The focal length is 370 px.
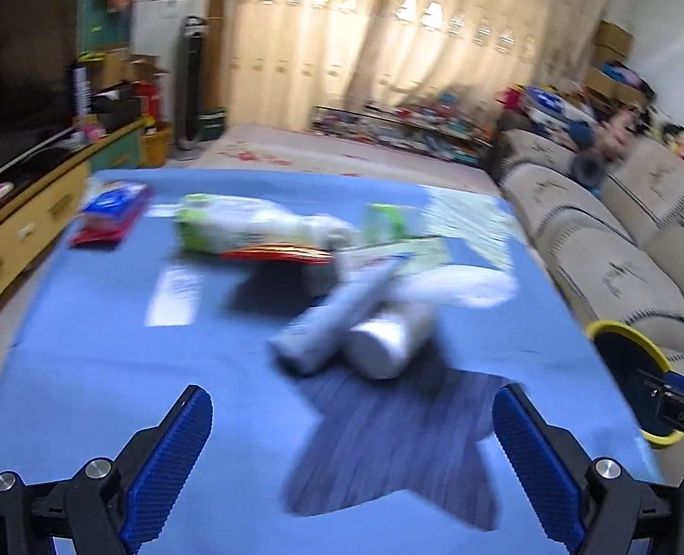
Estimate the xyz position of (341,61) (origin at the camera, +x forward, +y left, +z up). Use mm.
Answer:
(2491, 8, 1639)

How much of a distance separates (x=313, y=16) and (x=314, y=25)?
0.261 feet

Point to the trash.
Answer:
[327, 281]

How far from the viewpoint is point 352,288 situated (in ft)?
0.95

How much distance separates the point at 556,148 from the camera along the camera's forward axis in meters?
1.91

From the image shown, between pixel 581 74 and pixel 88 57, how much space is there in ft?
10.87

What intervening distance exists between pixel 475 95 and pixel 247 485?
3001mm

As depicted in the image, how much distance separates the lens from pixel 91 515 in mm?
49

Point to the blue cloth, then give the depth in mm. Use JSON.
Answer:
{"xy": [121, 390], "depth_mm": 236}

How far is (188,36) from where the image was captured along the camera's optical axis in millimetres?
1772

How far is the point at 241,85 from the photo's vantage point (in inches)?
99.99

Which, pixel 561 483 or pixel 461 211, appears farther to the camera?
pixel 461 211

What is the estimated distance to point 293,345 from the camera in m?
0.28

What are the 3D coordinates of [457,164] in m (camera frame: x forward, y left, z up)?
(2.404, -0.790, 0.784)

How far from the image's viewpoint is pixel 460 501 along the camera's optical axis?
216 millimetres

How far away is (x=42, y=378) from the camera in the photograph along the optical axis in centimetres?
22.1

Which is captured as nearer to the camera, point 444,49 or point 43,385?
point 43,385

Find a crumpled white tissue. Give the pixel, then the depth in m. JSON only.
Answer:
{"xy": [464, 287], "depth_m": 0.250}

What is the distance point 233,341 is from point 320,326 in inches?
3.02

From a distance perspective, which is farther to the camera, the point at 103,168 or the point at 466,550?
the point at 103,168

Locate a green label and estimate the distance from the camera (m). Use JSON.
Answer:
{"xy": [387, 222], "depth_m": 0.400}
